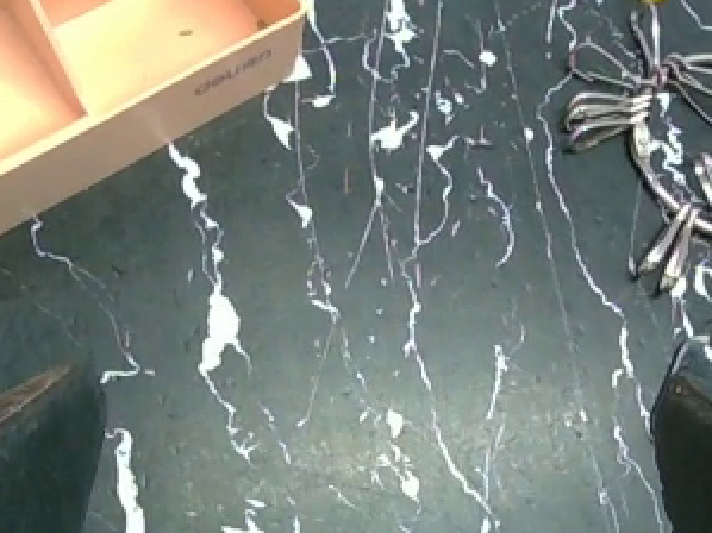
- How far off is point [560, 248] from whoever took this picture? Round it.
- That's 35cm.
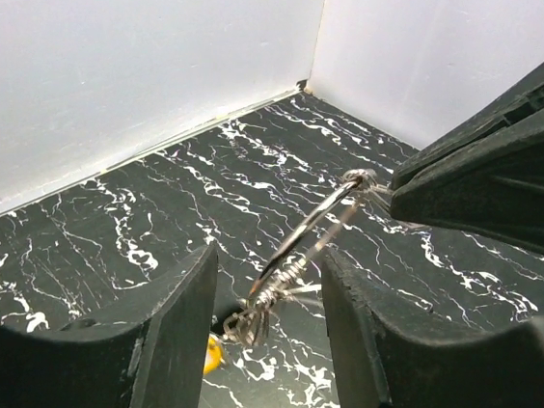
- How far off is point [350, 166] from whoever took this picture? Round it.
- That's 66cm.
